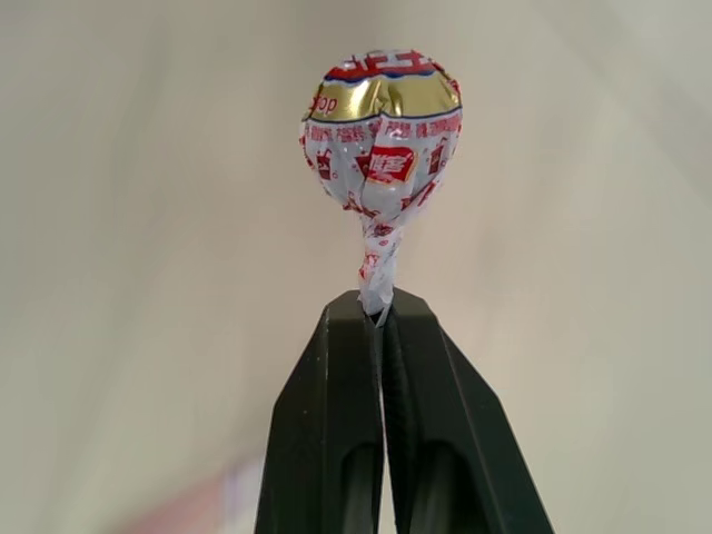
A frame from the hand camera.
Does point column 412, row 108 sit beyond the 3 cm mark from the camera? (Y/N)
Y.
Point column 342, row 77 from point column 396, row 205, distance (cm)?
Roughly 2.4 cm.
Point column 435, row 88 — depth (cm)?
Roughly 7.4 cm.
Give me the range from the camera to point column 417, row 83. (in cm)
Roughly 7.3 cm.
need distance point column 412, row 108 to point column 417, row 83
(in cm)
Roughly 0.5 cm.
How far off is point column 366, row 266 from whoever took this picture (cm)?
Roughly 8.3 cm.
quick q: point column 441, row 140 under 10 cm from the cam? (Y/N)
Y.
